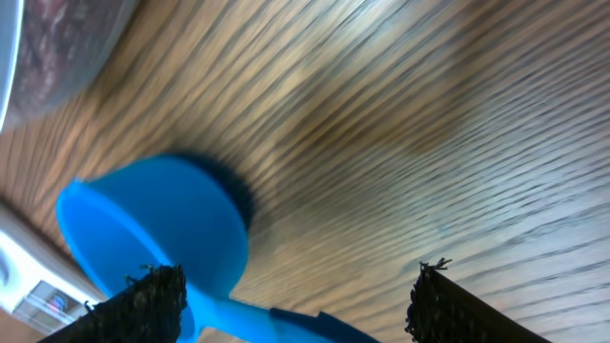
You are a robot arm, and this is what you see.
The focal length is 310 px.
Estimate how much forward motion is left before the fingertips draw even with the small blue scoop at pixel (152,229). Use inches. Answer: 1.1
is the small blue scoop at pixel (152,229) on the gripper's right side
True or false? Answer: False.
